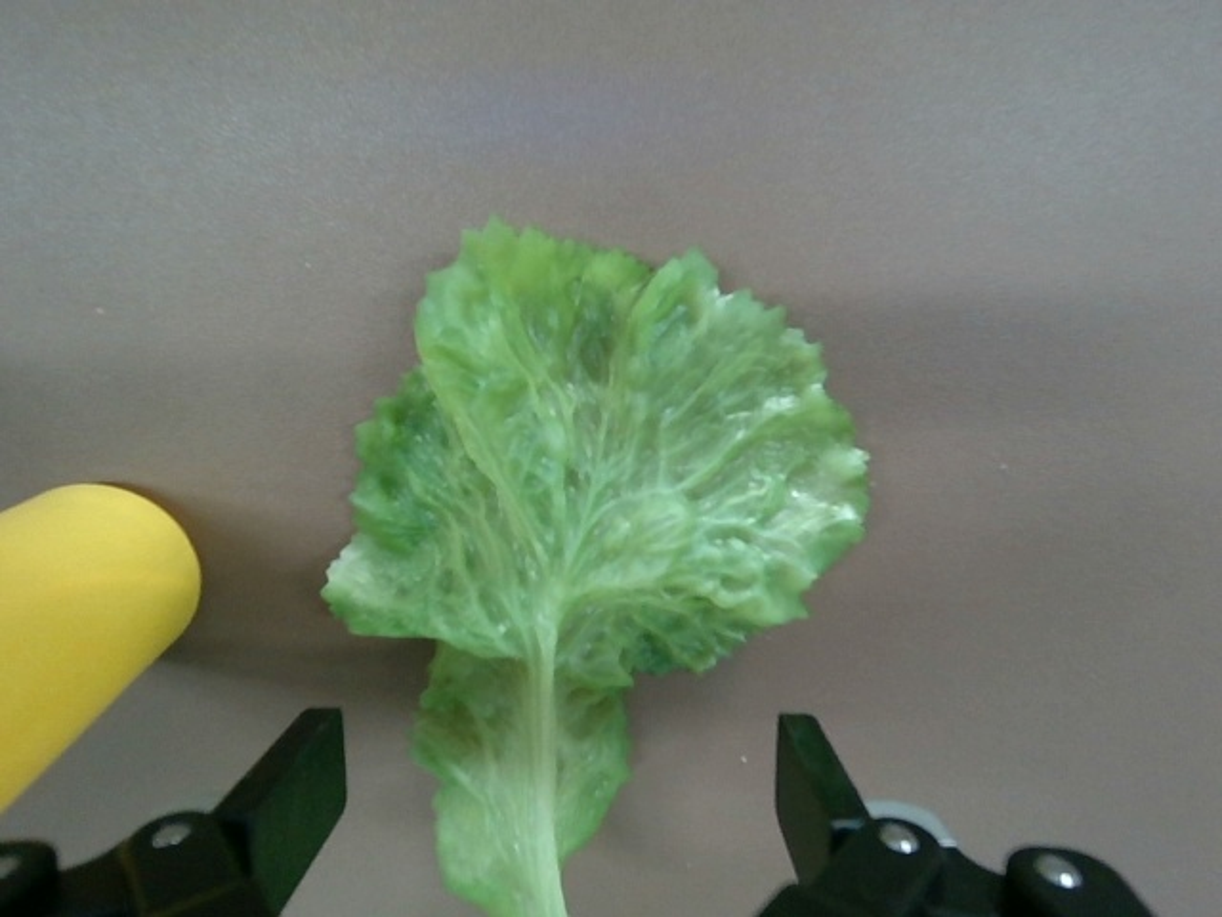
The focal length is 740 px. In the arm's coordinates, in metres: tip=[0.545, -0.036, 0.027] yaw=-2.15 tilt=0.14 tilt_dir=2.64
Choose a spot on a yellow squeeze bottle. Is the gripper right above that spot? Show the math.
Yellow squeeze bottle: pixel (100, 572)
Going straight down, the gripper lands at: (569, 694)
Gap right in the image ≈ -0.096 m
Gap up in the image ≈ 0.040 m
Image right, in the arm's axes = (cos(yaw), sin(yaw)) = (cos(-2.15), sin(-2.15)) = (-0.547, -0.837)
Image up, in the arm's axes = (-sin(yaw), cos(yaw)) = (0.837, -0.547)
Move = gap right × image right + gap up × image up = -0.096 × (-0.547, -0.837) + 0.040 × (0.837, -0.547) = (0.086, 0.058) m
New position = tip + move = (0.545, -0.036) + (0.086, 0.058) = (0.631, 0.022) m
Length of the move = √(0.086² + 0.058²) = 0.104 m
Lined up (within 0.02 m)? 0.104 ≥ 0.02, so no
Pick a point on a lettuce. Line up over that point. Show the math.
Lettuce: pixel (613, 478)
Going straight down, the gripper lands at: (569, 694)
Gap right in the image ≈ 0.011 m
Gap up in the image ≈ 0.054 m
Image right, in the arm's axes = (cos(yaw), sin(yaw)) = (cos(-2.15), sin(-2.15)) = (-0.547, -0.837)
Image up, in the arm's axes = (-sin(yaw), cos(yaw)) = (0.837, -0.547)
Move = gap right × image right + gap up × image up = 0.011 × (-0.547, -0.837) + 0.054 × (0.837, -0.547) = (0.039, -0.039) m
New position = tip + move = (0.545, -0.036) + (0.039, -0.039) = (0.584, -0.075) m
Length of the move = √(0.039² + (-0.039)²) = 0.055 m
Lined up already (within 0.02 m)? 0.055 ≥ 0.02, so no
